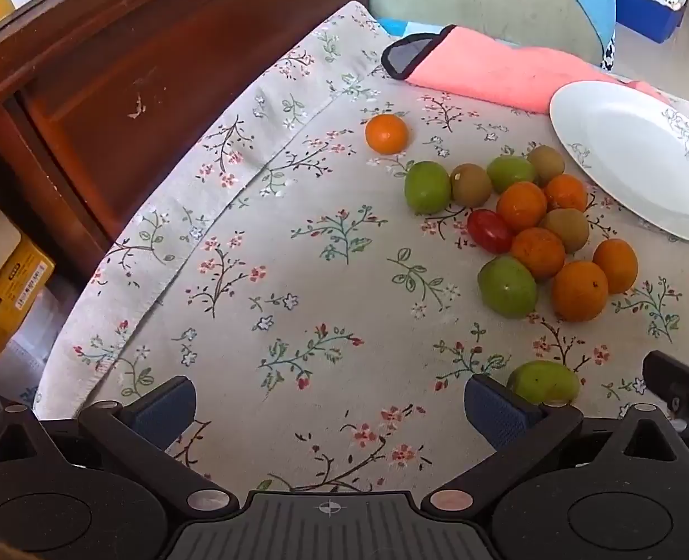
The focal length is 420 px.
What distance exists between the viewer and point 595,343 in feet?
0.653

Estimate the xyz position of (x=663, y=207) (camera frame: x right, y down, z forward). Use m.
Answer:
(0.242, -0.055, 0.243)

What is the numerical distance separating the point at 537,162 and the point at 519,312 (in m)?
0.114

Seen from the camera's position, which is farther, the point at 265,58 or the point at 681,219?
the point at 265,58

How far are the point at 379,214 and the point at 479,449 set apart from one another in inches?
6.07

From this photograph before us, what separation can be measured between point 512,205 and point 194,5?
0.843ft

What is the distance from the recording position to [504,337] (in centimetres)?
21.0

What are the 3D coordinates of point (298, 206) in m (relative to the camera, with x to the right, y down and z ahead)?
(-0.031, -0.050, 0.277)

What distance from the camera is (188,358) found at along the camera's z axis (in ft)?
0.720

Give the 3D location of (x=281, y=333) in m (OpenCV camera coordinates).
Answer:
(-0.034, 0.029, 0.224)

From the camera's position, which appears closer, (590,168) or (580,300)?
(580,300)

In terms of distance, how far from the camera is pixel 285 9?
1.076 ft

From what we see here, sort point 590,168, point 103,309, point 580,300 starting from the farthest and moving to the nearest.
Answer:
point 590,168, point 103,309, point 580,300

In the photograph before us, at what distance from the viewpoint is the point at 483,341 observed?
21.0cm

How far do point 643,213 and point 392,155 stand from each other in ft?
0.624

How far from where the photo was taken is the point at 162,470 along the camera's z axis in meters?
0.066

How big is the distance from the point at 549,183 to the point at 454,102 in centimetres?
13.8

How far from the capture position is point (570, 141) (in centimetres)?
27.4

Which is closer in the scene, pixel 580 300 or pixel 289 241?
pixel 580 300

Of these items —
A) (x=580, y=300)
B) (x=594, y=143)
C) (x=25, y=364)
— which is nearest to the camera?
(x=580, y=300)

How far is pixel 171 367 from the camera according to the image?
0.711 ft

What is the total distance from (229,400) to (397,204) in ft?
0.521

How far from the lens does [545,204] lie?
9.15 inches
